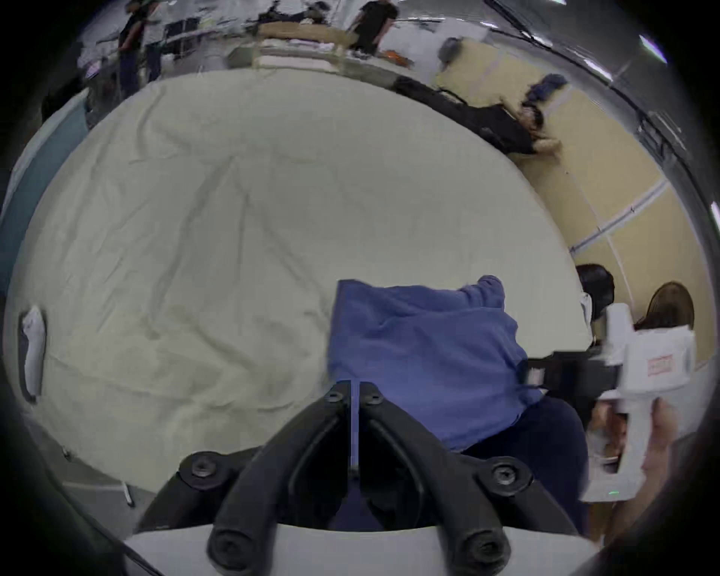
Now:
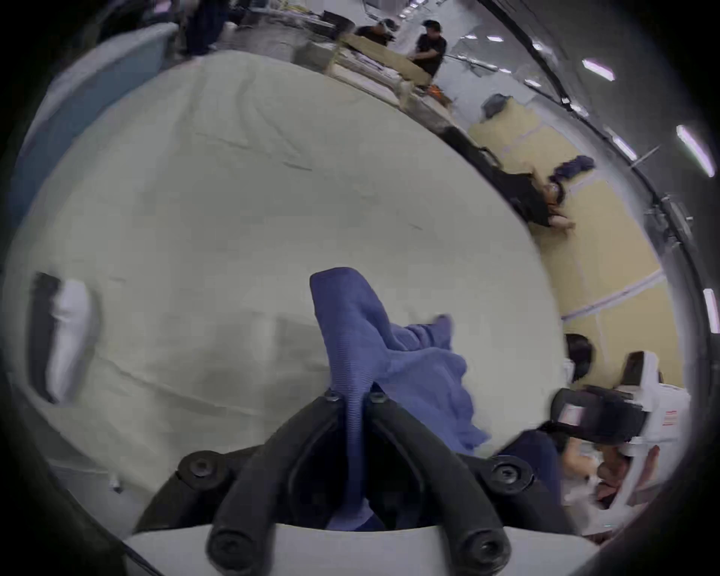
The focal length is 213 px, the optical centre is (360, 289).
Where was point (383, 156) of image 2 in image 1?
[278, 111]
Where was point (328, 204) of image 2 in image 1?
[191, 174]
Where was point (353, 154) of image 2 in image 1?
[236, 121]
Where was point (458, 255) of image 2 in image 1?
[378, 179]
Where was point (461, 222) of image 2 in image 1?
[390, 148]
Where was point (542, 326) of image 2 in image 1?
[544, 256]
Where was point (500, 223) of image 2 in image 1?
[464, 150]
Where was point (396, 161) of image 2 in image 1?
[295, 111]
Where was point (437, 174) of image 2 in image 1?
[359, 112]
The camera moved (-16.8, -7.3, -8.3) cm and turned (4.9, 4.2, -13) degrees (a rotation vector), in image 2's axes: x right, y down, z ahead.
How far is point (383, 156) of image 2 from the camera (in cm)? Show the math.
Same point in image 1: (278, 111)
Lens distortion: too large to triangulate
Estimated depth ~ 43.7 cm
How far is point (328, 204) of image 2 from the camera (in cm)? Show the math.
Same point in image 1: (191, 174)
Lens distortion: too large to triangulate
Estimated depth ~ 29.3 cm
